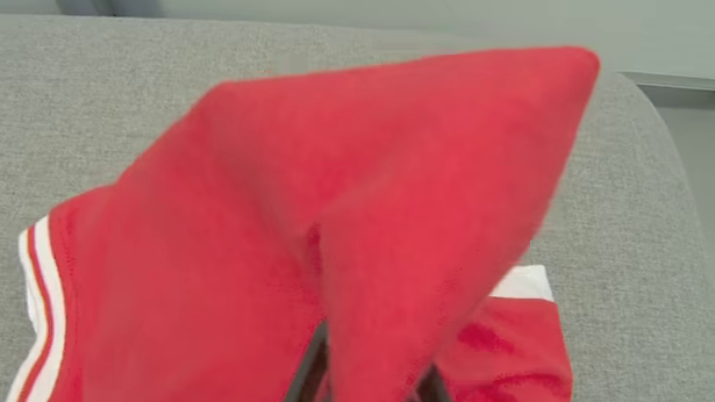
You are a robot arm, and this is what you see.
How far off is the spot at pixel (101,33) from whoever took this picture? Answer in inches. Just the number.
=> 12
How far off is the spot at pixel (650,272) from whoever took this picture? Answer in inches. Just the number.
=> 10
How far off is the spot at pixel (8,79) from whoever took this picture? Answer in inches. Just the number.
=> 11
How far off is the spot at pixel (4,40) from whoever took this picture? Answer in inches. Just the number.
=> 12
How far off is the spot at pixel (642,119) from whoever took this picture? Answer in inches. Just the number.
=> 13
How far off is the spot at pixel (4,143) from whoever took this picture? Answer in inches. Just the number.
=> 10
